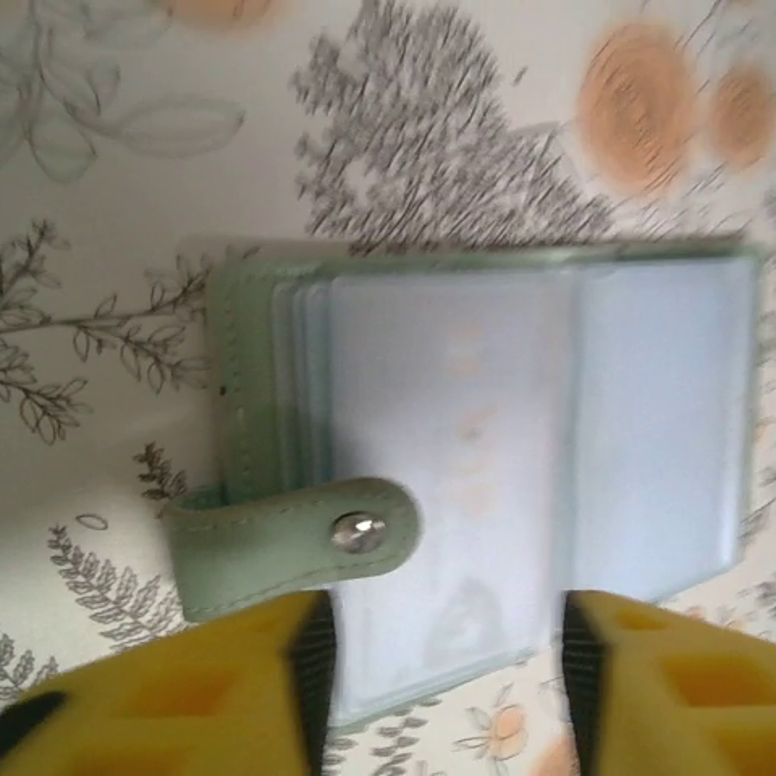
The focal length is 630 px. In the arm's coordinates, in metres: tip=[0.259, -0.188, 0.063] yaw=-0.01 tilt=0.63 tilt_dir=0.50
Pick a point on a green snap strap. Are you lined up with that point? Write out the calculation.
Green snap strap: at (240, 556)
Going straight down, the gripper lands at: (365, 552)
Gap right in the image ≈ -0.022 m
Gap up in the image ≈ 0.004 m
Image right, in the arm's axes = (cos(yaw), sin(yaw)) = (cos(-0.01), sin(-0.01)) = (1.000, -0.010)
Image up, in the arm's axes = (-sin(yaw), cos(yaw)) = (0.010, 1.000)
Move = gap right × image right + gap up × image up = -0.022 × (1.000, -0.010) + 0.004 × (0.010, 1.000) = (-0.022, 0.004) m
Goal = tip + move = (0.259, -0.188) + (-0.022, 0.004) = (0.237, -0.184) m
Length of the move = √((-0.022)² + 0.004²) = 0.022 m
Lined up (within 0.02 m)? 0.022 ≥ 0.02, so no
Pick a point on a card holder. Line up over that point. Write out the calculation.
Card holder: at (555, 396)
Going straight down, the gripper lands at: (365, 552)
Gap right in the image ≈ 0.055 m
Gap up in the image ≈ 0.023 m
Image right, in the arm's axes = (cos(yaw), sin(yaw)) = (cos(-0.01), sin(-0.01)) = (1.000, -0.010)
Image up, in the arm's axes = (-sin(yaw), cos(yaw)) = (0.010, 1.000)
Move = gap right × image right + gap up × image up = 0.055 × (1.000, -0.010) + 0.023 × (0.010, 1.000) = (0.055, 0.022) m
Goal = tip + move = (0.259, -0.188) + (0.055, 0.022) = (0.314, -0.166) m
Length of the move = √(0.055² + 0.022²) = 0.059 m
Lined up before the move (within 0.02 m)? 0.059 ≥ 0.02, so no
